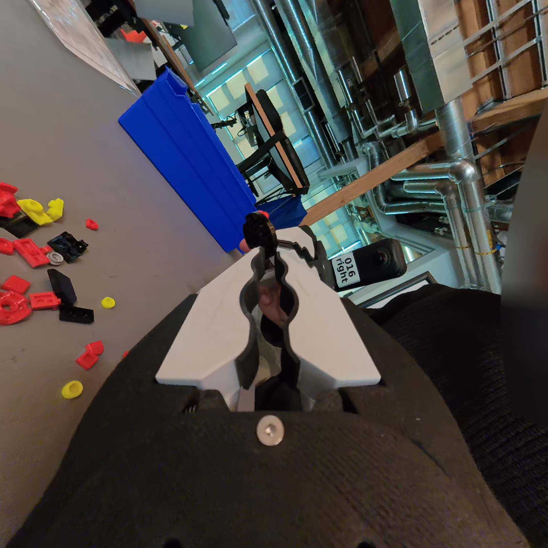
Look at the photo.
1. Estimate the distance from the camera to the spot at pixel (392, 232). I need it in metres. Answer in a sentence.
Measured from the camera, the spot at pixel (392, 232) is 4.10m away.
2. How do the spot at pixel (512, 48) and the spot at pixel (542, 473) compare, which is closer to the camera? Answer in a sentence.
Of the spot at pixel (512, 48) and the spot at pixel (542, 473), the one in front from the camera's view is the spot at pixel (542, 473).
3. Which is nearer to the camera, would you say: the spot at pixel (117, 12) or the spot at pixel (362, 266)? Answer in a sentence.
Of the spot at pixel (117, 12) and the spot at pixel (362, 266), the one in front from the camera's view is the spot at pixel (362, 266).
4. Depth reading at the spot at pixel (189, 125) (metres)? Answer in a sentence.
The spot at pixel (189, 125) is at a depth of 0.34m.
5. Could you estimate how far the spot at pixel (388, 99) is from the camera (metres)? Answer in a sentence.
From the viewpoint of this photo, the spot at pixel (388, 99) is 3.49m away.
